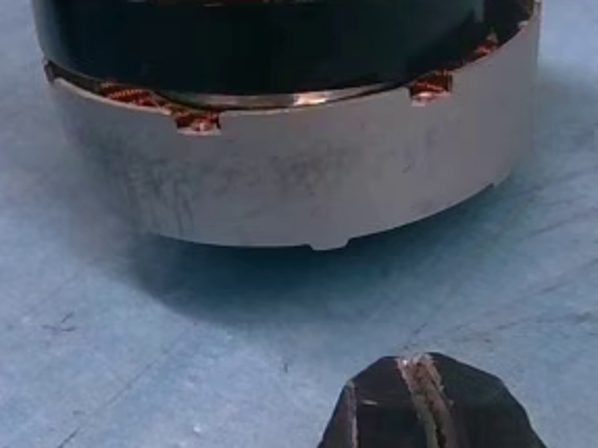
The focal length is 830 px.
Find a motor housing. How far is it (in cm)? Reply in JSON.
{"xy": [296, 165], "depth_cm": 13.1}
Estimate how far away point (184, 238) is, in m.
0.143
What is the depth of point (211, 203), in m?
0.137
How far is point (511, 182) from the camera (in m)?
0.166
